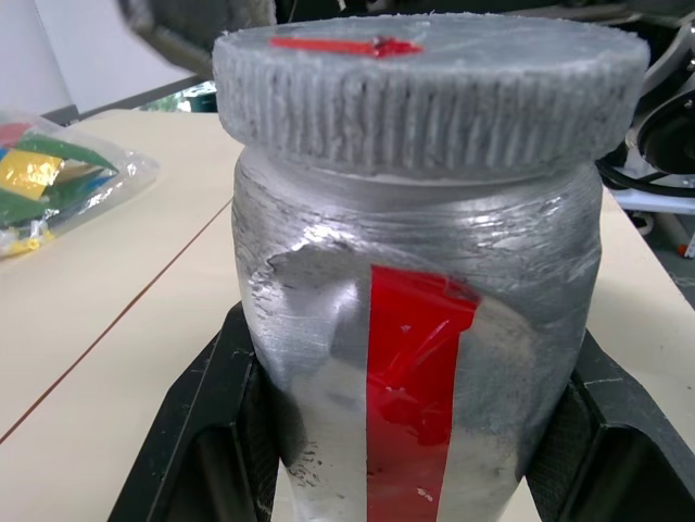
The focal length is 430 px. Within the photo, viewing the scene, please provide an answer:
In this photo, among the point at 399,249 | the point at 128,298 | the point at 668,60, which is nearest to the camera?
the point at 399,249

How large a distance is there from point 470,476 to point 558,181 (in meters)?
0.044

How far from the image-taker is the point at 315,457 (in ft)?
0.217

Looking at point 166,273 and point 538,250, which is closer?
point 538,250

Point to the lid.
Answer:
[428,92]

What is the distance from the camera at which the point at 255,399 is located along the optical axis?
0.063 m

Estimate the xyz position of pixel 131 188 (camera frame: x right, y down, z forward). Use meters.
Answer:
(-0.212, -0.072, 0.417)

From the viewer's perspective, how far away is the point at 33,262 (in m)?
0.341

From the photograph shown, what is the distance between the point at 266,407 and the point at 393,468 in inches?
0.86

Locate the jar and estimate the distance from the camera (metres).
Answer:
(419, 359), 0.054 metres

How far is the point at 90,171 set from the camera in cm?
37.0

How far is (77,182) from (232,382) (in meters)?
0.375

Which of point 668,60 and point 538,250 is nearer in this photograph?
point 538,250

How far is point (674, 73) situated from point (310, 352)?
26.1 cm

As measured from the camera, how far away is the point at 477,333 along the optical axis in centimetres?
5.3

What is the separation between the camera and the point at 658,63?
0.213 metres

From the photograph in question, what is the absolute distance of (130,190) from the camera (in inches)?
16.43

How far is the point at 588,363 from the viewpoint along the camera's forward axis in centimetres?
6.4

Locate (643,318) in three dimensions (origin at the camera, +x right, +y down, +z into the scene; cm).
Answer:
(18.8, 3.5, 26.8)
